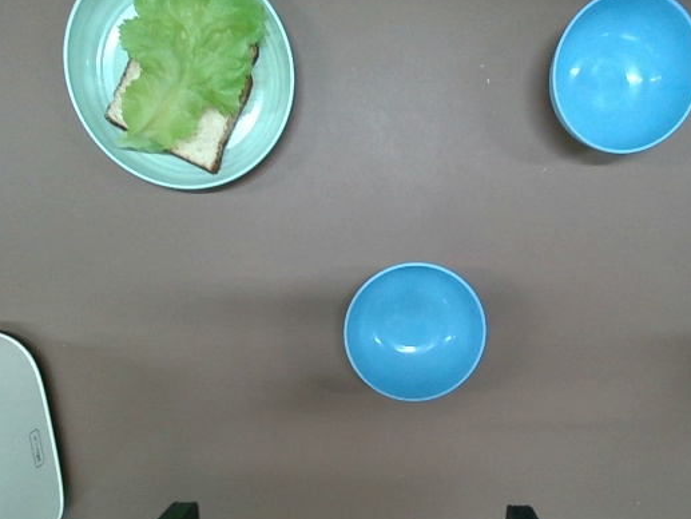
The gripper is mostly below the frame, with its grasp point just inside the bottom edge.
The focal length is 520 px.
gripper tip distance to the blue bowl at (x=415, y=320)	367mm
